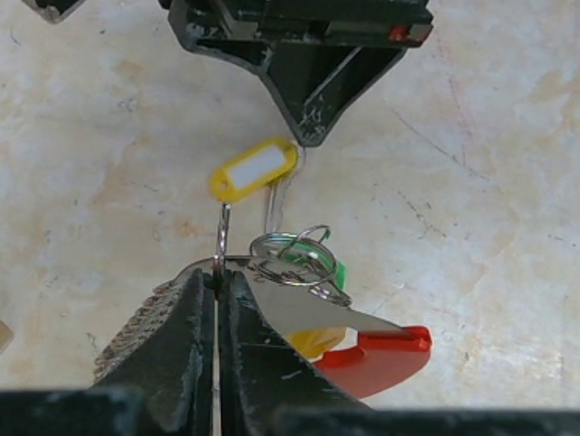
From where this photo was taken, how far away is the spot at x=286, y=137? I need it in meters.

0.33 meters.

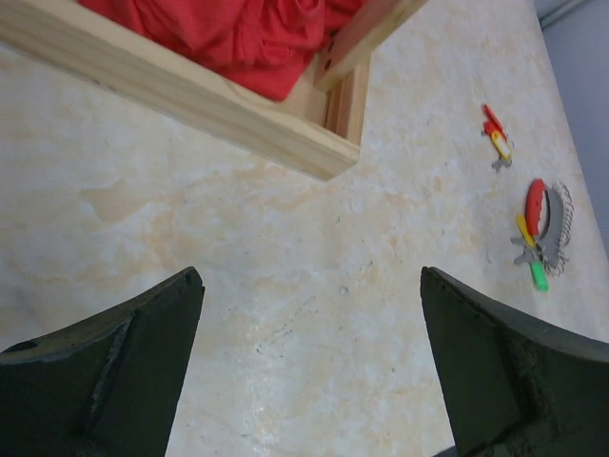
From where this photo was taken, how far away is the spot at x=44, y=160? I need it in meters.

0.24 meters.

